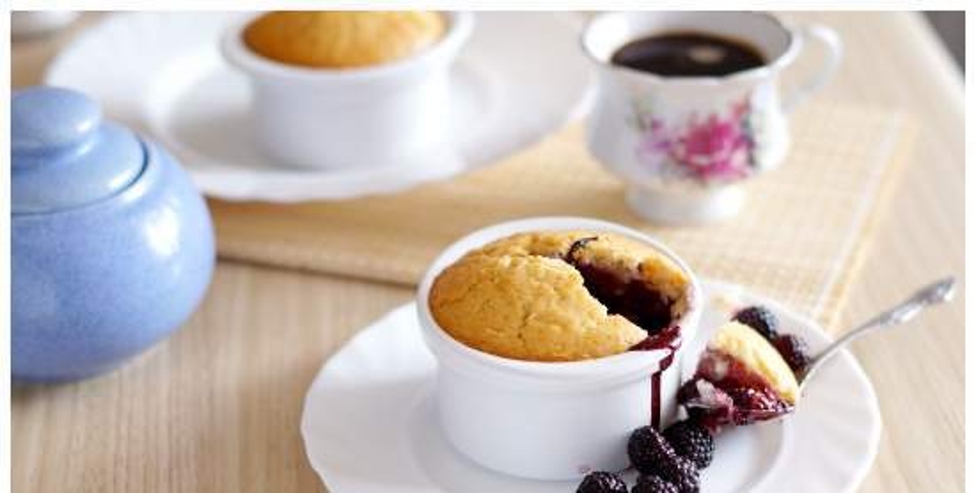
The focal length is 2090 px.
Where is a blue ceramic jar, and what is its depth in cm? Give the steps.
Location: (96, 240)
Edges: (78, 94), (110, 367)
Apparent span = sqrt((110 - 78)^2 + (367 - 94)^2) = 275 px
Real span: about 8.7 cm
Distance from the camera = focal length * real span / apparent span = 2090 * 8.7 / 275 = 66.1 cm
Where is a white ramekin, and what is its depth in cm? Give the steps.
Location: (549, 392)
Edges: (439, 375), (673, 396)
Apparent span = sqrt((673 - 439)^2 + (396 - 375)^2) = 235 px
Real span: about 7.0 cm
Distance from the camera = focal length * real span / apparent span = 2090 * 7.0 / 235 = 62.3 cm
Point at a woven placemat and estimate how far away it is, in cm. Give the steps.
Location: (563, 178)
Edges: (217, 231), (882, 199)
Apparent span = sqrt((882 - 217)^2 + (231 - 199)^2) = 666 px
Real span: about 24.6 cm
Distance from the camera = focal length * real span / apparent span = 2090 * 24.6 / 666 = 77.2 cm
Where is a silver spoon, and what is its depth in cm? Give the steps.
Location: (886, 321)
Edges: (801, 376), (955, 279)
Apparent span = sqrt((955 - 801)^2 + (376 - 279)^2) = 182 px
Real span: about 6.1 cm
Distance from the camera = focal length * real span / apparent span = 2090 * 6.1 / 182 = 70.0 cm
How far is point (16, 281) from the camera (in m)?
0.65
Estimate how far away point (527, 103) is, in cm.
80.9
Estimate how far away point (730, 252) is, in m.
0.75
